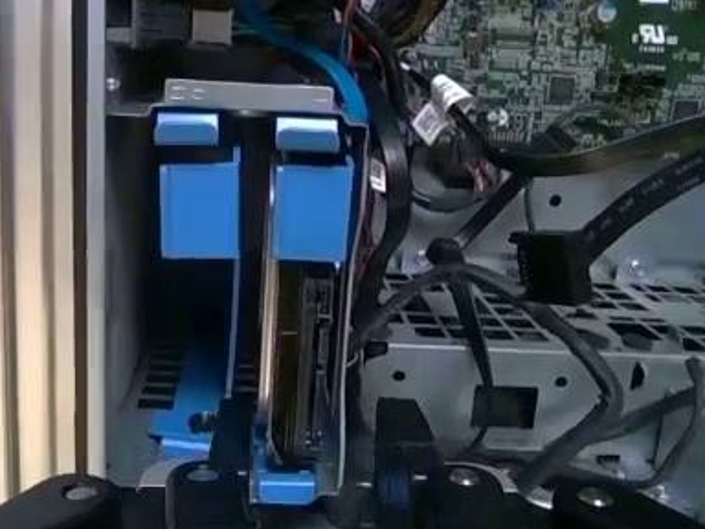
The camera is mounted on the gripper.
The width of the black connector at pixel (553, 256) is 0.5 in.
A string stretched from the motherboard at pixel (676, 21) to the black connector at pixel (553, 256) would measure 9.3 in.
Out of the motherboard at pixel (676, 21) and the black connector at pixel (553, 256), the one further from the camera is the motherboard.
